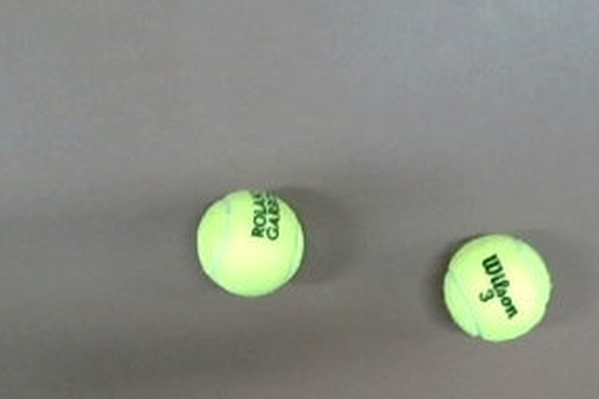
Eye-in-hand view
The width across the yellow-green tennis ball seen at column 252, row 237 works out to 64 millimeters.
